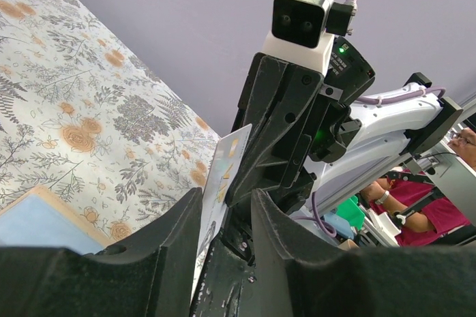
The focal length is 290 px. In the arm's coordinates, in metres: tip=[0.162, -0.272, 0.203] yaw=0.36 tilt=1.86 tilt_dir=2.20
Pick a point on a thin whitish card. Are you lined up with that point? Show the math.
Thin whitish card: at (228, 153)
Where the gripper would land if lowered straight down: below the picture
Offset right in the picture ≈ -0.004 m
Offset up in the picture ≈ 0.028 m
Picture right, in the arm's axes = (cos(yaw), sin(yaw)) = (cos(0.36), sin(0.36)) = (0.936, 0.352)
Picture up, in the arm's axes = (-sin(yaw), cos(yaw)) = (-0.352, 0.936)
Move = offset right × picture right + offset up × picture up = -0.004 × (0.936, 0.352) + 0.028 × (-0.352, 0.936) = (-0.014, 0.025) m
Goal = tip + move = (0.162, -0.272) + (-0.014, 0.025) = (0.148, -0.247) m
Length of the move = √((-0.014)² + 0.025²) = 0.029 m
Lined up (within 0.02 m)? 0.029 ≥ 0.02, so no
